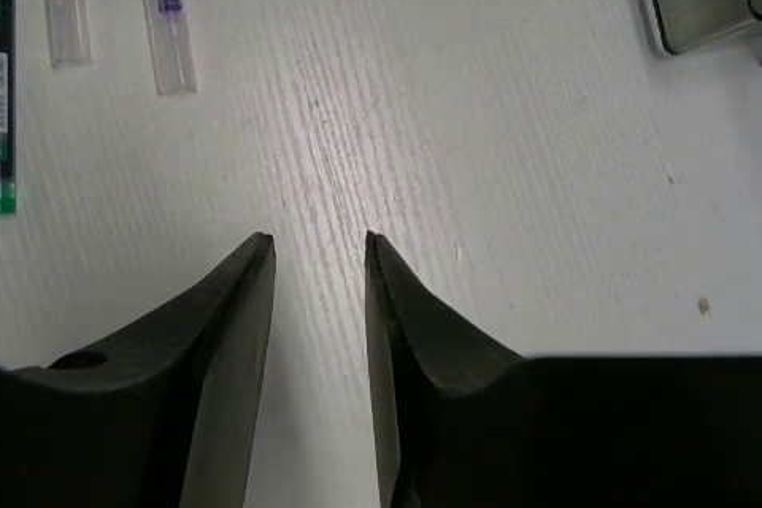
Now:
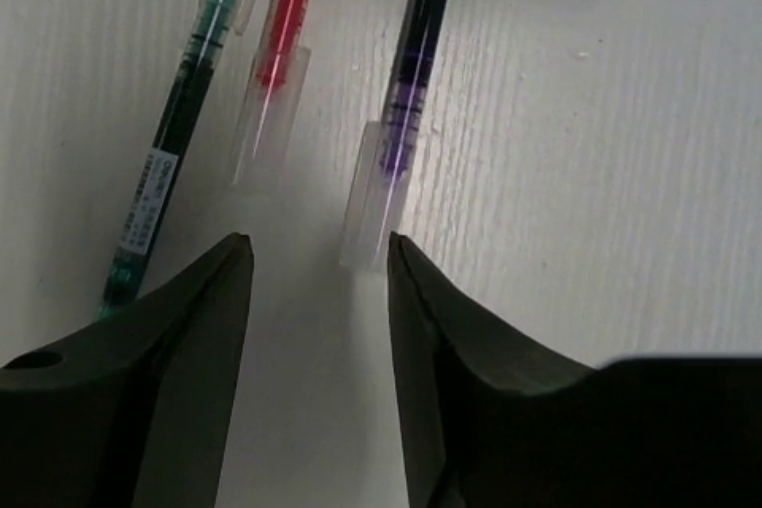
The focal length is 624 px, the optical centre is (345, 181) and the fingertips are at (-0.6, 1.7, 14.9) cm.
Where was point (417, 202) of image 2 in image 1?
[200, 32]
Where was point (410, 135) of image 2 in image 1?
out of view
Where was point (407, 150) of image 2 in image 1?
out of view
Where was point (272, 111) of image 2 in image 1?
[66, 1]
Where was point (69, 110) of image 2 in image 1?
out of view
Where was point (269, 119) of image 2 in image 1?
[66, 7]
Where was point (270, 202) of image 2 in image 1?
[90, 69]
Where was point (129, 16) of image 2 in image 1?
out of view
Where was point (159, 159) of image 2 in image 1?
out of view
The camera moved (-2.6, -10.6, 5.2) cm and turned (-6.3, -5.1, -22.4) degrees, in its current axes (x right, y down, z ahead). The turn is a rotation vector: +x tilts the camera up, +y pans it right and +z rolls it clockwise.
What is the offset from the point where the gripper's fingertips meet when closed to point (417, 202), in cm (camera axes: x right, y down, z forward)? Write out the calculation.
Same point in image 1: (200, 32)
Lens distortion: small
With the camera's turn undone = (200, 32) rotated by (6.3, 5.1, 22.4) degrees = (334, -74)
Parallax in y = -74 - 202 = -276 px
Pixels from centre = -74 - 181 = -255 px
Depth = (focal length · move down - pixels from centre · move ahead) / parallax = (624 · (-10.6) - (-255) · 5.2) / (-276) = (-6614.4 - (-1326)) / (-276) = -5288.4 / (-276) = 19.2 cm
Right of the camera = (x - centre x) · depth / focal length = (417 - 345) · 19.2 / 624 = 2.2 cm
Down from the camera = (y - centre y) · depth / focal length = (202 - 181) · 19.2 / 624 = 0.6 cm
Offset = (right, down, depth) - fingertips = (2.2, 0.6, 19.2) - (-0.6, 1.7, 14.9) = (2.8, -1.1, 4.3) cm
Between the fingers? no
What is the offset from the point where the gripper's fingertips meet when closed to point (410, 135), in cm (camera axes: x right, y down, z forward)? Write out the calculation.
Same point in image 1: out of view, so can't triangulate
Estimated depth ≈ 18.2 cm
Right of the camera = (x - centre x) · depth / focal length = (410 - 345) · 18.2 / 624 = 1.9 cm
Down from the camera = (y - centre y) · depth / focal length = (135 - 181) · 18.2 / 624 = -1.3 cm
Offset = (right, down, depth) - fingertips = (1.9, -1.3, 18.2) - (-0.6, 1.7, 14.9) = (2.5, -3.0, 3.3) cm
Between the fingers? no
